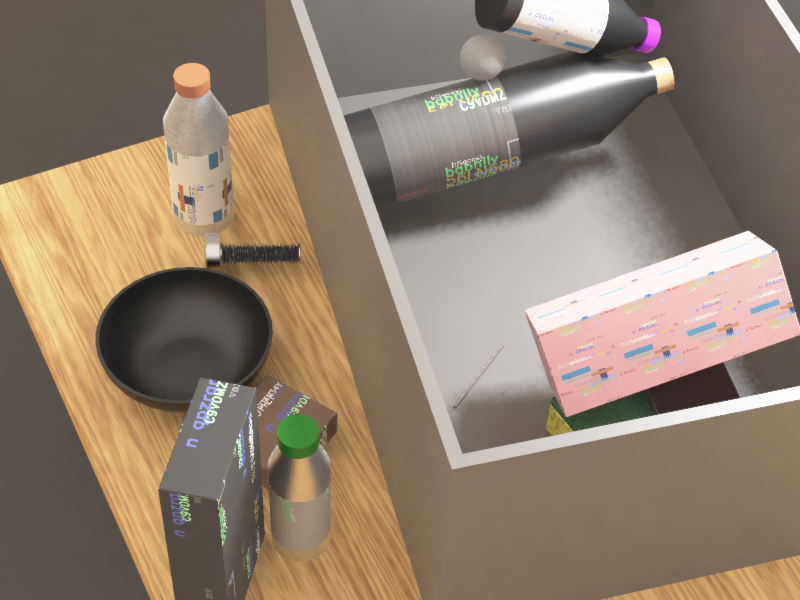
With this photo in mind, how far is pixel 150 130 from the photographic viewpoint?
111.29 inches

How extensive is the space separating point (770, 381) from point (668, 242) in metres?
0.173

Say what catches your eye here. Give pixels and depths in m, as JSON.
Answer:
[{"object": "box", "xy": [663, 322], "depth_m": 1.163}]

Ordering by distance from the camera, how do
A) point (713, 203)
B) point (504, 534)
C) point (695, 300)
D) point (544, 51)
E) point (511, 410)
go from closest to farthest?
point (504, 534), point (695, 300), point (511, 410), point (713, 203), point (544, 51)

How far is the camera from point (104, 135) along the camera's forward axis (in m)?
2.814

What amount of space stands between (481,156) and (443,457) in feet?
1.373

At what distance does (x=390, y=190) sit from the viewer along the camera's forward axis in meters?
1.330

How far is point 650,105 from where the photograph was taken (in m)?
1.518

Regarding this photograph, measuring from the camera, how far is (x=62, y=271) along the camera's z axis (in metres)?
1.351

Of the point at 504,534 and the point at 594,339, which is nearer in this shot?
the point at 504,534

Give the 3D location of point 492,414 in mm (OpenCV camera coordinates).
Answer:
(77, 95, 1262)

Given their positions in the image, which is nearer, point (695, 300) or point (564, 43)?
point (695, 300)

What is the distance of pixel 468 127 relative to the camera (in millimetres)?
1321

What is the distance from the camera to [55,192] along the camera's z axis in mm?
1414

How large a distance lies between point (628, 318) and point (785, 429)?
0.170 meters

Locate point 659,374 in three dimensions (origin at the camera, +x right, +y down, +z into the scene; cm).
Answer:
(20.0, 5.7, 117.3)

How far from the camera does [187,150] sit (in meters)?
1.304

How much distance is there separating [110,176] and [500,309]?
0.392 m
